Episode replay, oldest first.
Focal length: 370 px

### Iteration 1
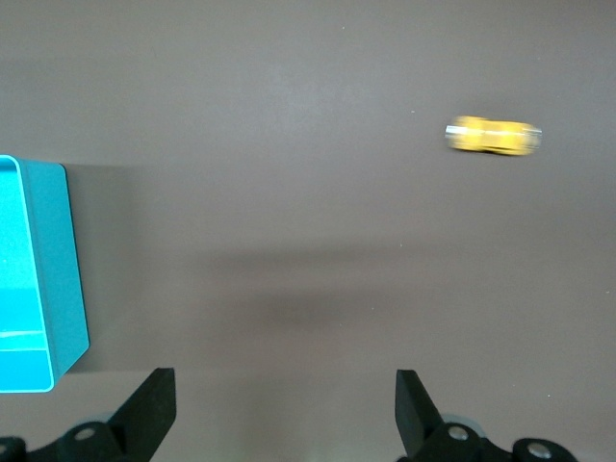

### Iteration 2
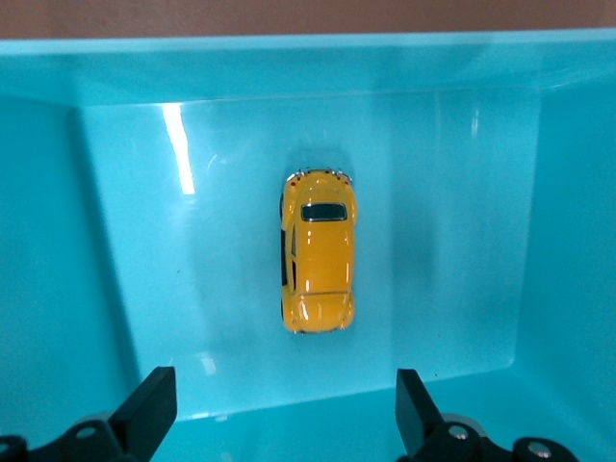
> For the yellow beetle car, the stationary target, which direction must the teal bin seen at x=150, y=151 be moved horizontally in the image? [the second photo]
right
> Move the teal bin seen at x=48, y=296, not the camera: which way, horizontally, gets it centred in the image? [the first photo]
right
